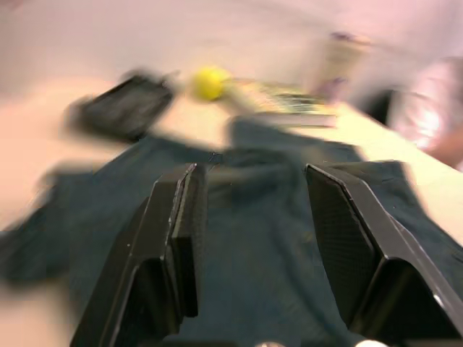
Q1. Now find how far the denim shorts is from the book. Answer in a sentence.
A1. The segment joining the book and the denim shorts has a length of 37.9 cm.

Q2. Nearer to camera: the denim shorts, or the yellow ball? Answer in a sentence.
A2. Of the denim shorts and the yellow ball, the one in front from the camera's view is the denim shorts.

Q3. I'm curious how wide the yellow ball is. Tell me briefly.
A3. The yellow ball is approximately 6.8 cm in width.

